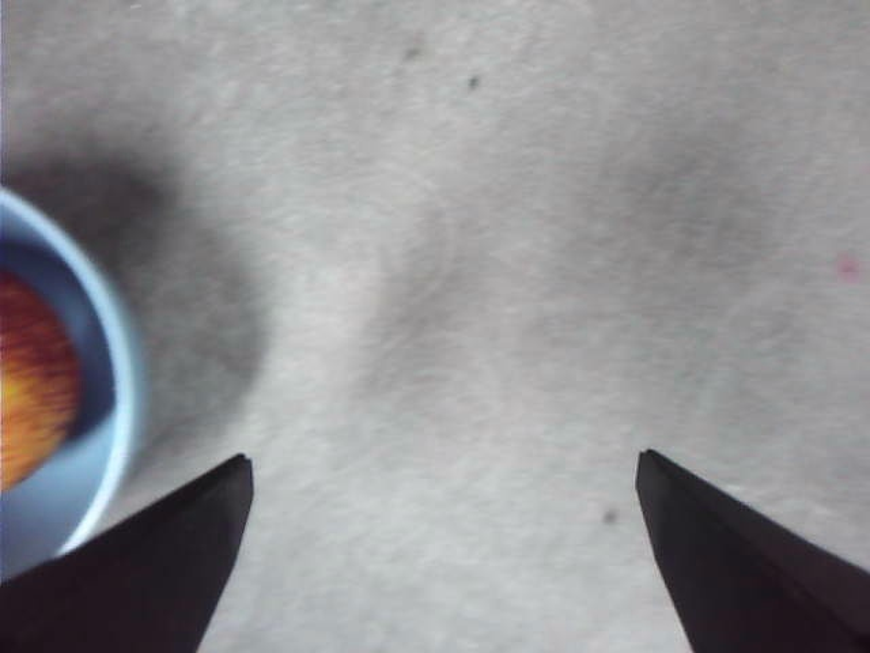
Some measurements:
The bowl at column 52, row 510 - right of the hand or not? no
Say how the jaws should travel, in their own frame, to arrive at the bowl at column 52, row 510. 11.2 cm to the left, then 3.9 cm down, then 3.9 cm forward
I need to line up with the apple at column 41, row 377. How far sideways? 10.9 cm to the left
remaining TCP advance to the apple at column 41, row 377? 4.5 cm
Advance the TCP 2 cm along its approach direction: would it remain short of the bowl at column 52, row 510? yes
